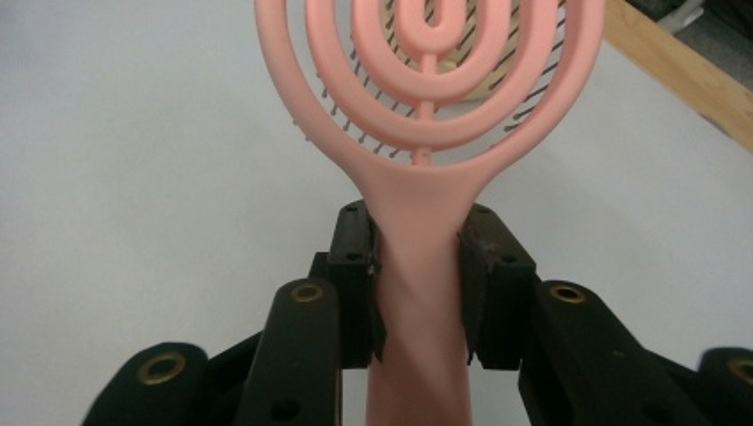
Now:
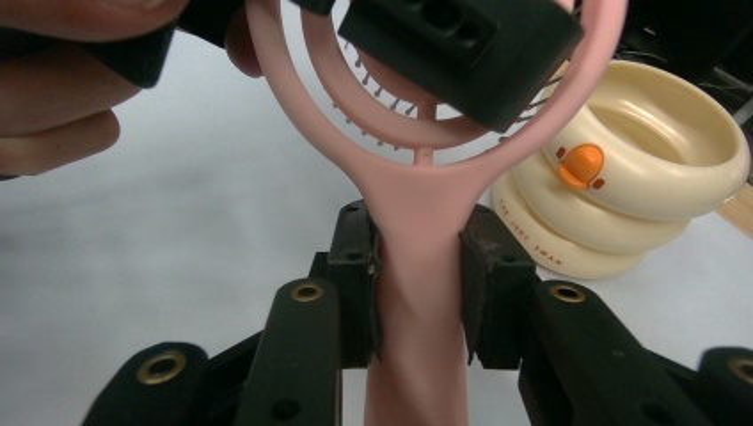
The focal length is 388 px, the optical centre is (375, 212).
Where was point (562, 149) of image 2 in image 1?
out of view
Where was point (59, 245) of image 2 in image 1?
out of view
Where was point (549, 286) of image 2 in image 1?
on the gripper
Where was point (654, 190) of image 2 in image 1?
out of view
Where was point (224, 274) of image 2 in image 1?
[96, 111]
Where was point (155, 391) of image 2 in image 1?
on the gripper
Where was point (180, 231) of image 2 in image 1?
[45, 74]
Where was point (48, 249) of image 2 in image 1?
out of view
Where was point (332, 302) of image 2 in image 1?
on the gripper
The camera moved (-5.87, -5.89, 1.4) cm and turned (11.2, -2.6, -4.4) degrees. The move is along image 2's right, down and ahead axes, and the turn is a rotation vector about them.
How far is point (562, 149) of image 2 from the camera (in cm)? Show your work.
In image 1: out of view, so can't triangulate
Depth by eye ≈ 18.3 cm
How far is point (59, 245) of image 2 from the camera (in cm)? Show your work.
In image 1: out of view, so can't triangulate
Depth by eye ≈ 21.3 cm
